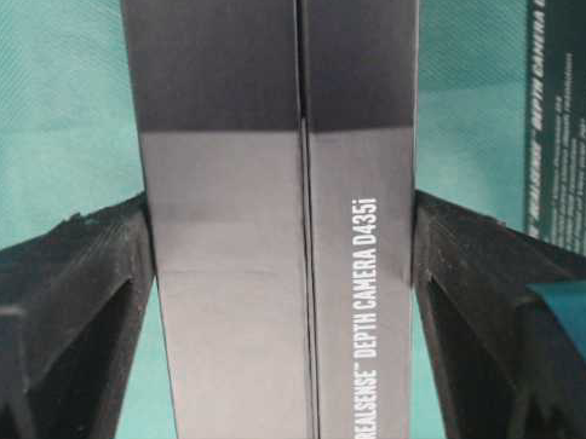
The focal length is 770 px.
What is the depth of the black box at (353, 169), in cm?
14.2
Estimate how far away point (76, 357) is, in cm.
13.4
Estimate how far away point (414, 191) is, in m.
0.148
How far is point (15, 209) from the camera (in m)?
0.246
